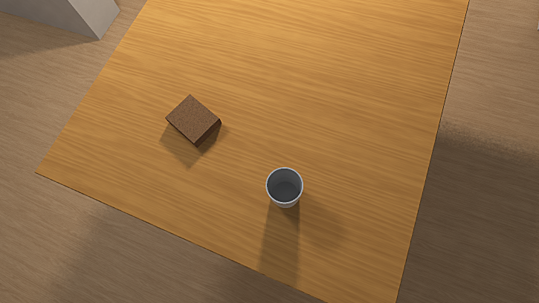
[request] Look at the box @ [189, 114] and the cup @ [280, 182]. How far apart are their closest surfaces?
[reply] Roughly 18.2 cm
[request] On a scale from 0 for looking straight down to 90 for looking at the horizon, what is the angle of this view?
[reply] Roughly 22°
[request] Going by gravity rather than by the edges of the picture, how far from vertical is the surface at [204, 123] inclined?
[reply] Roughly 90°
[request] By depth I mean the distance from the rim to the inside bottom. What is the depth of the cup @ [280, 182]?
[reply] Roughly 6.8 cm
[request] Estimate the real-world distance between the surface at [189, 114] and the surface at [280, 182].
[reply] Roughly 25.2 cm
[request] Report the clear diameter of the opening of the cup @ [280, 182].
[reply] Roughly 6.4 cm
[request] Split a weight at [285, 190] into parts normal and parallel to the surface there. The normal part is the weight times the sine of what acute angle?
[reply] Roughly 90°
